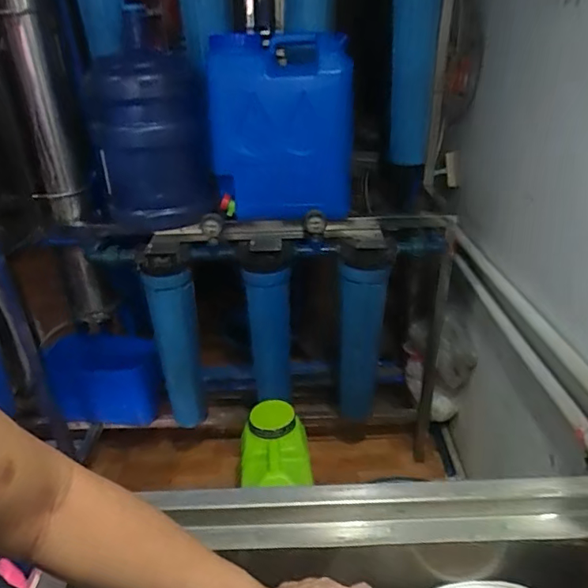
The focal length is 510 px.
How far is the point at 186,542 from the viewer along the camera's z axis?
423mm

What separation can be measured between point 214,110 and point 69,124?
0.342m

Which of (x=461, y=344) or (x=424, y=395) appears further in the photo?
(x=424, y=395)

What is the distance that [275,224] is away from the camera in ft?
4.133

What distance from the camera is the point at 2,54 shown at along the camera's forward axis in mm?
1102

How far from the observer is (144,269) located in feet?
3.988

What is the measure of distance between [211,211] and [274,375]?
0.504m

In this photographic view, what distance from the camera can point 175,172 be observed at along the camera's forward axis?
1.146 m

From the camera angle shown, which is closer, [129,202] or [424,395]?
[129,202]

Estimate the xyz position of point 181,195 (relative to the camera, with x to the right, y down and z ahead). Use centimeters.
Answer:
(-25.7, -22.4, 116.7)

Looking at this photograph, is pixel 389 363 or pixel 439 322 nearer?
pixel 439 322

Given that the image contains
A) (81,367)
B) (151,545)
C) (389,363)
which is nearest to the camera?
(151,545)

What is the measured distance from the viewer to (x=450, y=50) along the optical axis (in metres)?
1.301

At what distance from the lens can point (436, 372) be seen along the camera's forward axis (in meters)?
1.546

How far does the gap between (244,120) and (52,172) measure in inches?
19.03

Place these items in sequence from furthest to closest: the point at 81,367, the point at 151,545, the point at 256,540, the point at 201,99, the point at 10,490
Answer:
the point at 81,367 → the point at 201,99 → the point at 256,540 → the point at 151,545 → the point at 10,490

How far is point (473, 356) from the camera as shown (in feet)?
4.698

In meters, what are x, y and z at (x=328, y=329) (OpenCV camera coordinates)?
(0.108, 0.113, 1.608)

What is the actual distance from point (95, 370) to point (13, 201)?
58.5 cm

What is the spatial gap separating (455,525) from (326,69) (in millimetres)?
895

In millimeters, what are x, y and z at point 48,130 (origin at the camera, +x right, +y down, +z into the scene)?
(-563, -376, 1174)

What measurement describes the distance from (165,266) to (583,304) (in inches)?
50.13

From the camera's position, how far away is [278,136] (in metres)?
1.121
